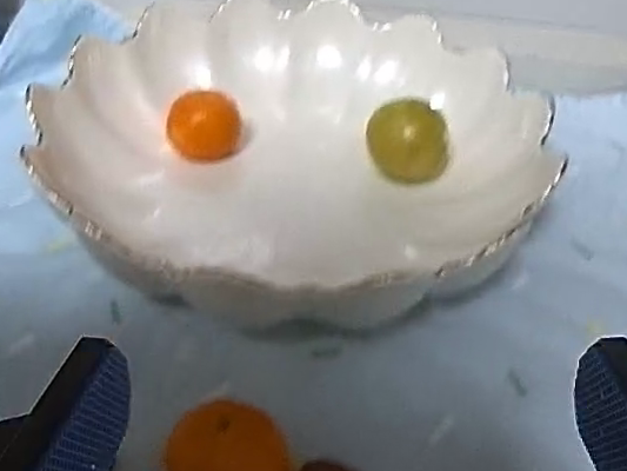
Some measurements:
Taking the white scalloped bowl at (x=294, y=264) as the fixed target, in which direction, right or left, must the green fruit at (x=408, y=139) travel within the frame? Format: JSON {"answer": "left"}
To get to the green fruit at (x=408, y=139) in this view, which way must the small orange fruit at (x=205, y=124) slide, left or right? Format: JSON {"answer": "right"}
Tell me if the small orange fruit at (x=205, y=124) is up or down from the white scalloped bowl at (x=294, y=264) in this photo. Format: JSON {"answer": "up"}
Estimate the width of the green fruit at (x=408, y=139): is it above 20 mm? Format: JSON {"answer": true}
